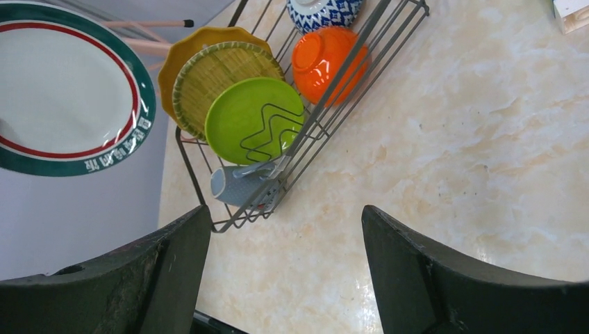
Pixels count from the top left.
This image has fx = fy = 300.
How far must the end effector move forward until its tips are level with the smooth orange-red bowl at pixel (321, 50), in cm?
Roughly 27.1 cm.
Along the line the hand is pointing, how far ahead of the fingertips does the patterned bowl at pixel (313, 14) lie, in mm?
Something like 346 mm.
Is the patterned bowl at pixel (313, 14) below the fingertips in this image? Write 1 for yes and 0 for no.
0.
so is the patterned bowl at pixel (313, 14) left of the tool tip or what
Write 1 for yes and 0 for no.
0
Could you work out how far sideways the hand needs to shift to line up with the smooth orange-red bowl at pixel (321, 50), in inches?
Probably 1.5 in right.
